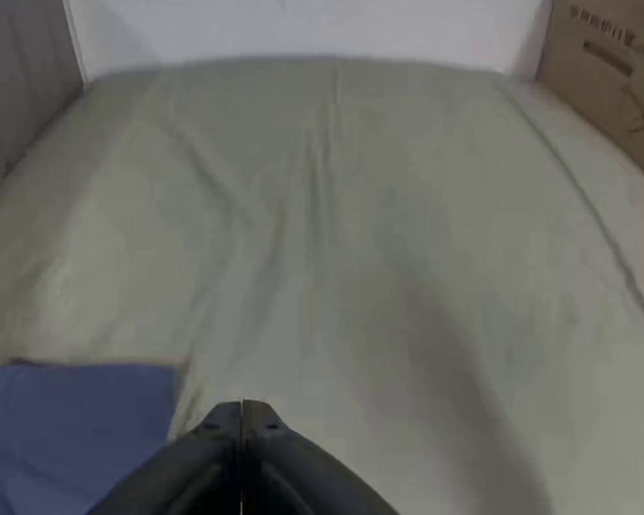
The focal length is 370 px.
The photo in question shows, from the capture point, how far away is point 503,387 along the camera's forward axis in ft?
1.10

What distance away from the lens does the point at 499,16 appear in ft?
3.21

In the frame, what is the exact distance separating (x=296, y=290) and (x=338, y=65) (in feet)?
2.60

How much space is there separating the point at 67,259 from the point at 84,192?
149 millimetres

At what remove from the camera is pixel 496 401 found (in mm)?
325

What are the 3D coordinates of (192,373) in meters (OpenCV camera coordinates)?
(-0.114, 0.106, 0.313)

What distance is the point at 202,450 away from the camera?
3.03 inches

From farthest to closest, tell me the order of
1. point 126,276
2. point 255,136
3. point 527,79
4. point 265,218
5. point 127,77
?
1. point 527,79
2. point 127,77
3. point 255,136
4. point 265,218
5. point 126,276

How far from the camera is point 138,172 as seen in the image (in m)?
0.52

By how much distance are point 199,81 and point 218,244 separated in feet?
1.97

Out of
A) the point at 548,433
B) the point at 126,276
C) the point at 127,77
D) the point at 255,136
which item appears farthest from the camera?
the point at 127,77

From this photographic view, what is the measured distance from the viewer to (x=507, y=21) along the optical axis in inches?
39.00

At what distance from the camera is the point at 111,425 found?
26.3 cm

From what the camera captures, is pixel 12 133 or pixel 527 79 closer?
pixel 12 133

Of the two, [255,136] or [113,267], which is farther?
[255,136]

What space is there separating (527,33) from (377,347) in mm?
1261

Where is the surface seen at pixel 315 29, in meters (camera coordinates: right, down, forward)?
(0.010, -0.649, 0.946)

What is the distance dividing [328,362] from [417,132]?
1.660ft

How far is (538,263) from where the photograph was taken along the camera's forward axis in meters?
0.46

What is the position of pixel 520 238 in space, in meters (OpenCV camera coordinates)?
(0.283, -0.025, 0.491)

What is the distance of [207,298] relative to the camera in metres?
0.37

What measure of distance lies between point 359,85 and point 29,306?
2.661ft

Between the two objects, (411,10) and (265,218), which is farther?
(411,10)
